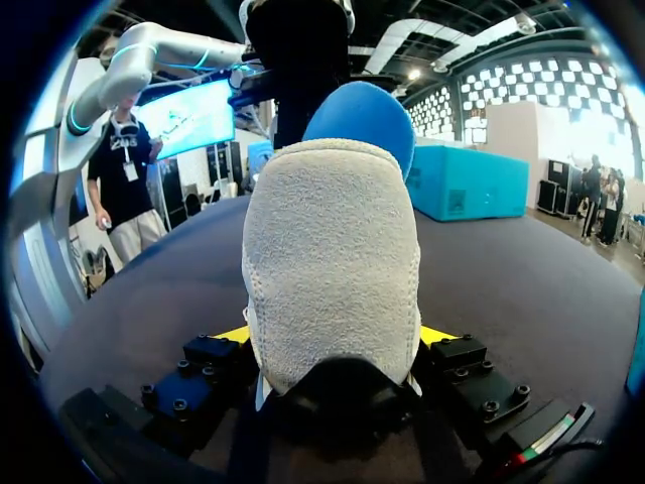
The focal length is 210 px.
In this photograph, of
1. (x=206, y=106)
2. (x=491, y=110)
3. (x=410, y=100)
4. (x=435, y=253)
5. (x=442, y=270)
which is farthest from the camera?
(x=410, y=100)

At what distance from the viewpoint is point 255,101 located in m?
0.133

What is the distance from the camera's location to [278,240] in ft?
0.223

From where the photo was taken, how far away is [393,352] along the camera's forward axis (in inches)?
2.57

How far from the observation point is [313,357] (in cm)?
6.1

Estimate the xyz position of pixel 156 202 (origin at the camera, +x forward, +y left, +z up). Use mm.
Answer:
(1592, 1884, 479)

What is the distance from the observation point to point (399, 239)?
0.230 ft

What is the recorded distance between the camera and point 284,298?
0.067 m

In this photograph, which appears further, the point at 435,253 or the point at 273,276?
the point at 435,253

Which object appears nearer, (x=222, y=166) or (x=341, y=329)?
(x=341, y=329)

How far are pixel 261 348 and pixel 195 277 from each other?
22.9cm

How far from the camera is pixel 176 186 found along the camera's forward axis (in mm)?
2233

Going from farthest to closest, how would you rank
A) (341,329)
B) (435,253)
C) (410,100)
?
(410,100) > (435,253) > (341,329)

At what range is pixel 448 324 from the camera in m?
0.144

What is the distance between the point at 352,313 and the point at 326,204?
0.116 feet

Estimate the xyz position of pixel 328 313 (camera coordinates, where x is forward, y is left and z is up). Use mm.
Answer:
(63, 3, -20)

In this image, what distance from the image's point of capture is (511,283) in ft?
0.564

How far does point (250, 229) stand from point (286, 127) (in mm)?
106

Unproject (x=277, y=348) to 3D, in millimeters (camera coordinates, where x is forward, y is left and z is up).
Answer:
(65, 20, -34)

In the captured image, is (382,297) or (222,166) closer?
(382,297)

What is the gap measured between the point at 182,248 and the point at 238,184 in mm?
4243

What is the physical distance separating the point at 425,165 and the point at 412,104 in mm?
7560
